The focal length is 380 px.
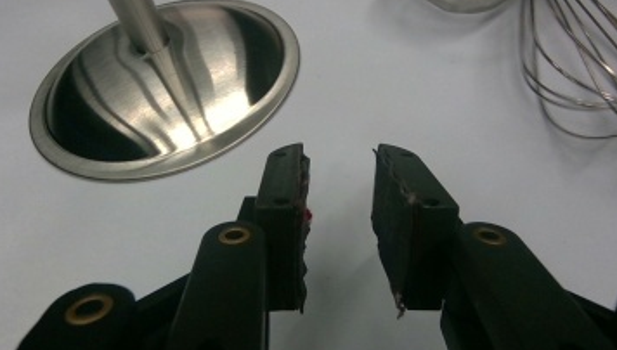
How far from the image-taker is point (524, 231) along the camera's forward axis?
13.3 cm

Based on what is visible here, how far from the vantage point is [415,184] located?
8.2 cm

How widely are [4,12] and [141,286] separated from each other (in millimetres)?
271

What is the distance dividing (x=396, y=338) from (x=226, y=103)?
5.00 inches

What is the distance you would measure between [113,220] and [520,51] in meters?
0.21

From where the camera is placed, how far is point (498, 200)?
0.463 ft

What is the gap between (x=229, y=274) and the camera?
6.2 centimetres

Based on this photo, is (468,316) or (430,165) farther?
(430,165)

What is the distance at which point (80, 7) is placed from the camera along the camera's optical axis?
26.6cm

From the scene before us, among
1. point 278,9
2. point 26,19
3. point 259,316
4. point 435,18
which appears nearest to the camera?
point 259,316

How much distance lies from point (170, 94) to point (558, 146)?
0.18 meters

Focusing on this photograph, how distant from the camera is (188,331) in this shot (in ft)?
0.17

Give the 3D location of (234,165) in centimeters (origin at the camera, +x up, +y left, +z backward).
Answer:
(0.4, 3.2, -16.4)

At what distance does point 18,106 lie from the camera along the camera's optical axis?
0.21m

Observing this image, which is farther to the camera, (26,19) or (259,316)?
(26,19)

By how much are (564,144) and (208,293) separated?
0.508 ft

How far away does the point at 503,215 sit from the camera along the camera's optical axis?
0.450ft

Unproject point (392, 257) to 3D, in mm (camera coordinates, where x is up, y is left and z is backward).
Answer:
(-19, -19, -87)

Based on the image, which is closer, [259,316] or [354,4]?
[259,316]

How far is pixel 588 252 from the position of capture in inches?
4.97

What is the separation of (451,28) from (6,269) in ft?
0.78

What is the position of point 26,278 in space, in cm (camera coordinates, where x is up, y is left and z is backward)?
(-3.9, 10.7, -14.2)

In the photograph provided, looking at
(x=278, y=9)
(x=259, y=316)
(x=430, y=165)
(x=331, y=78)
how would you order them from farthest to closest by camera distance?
(x=278, y=9) > (x=331, y=78) > (x=430, y=165) > (x=259, y=316)
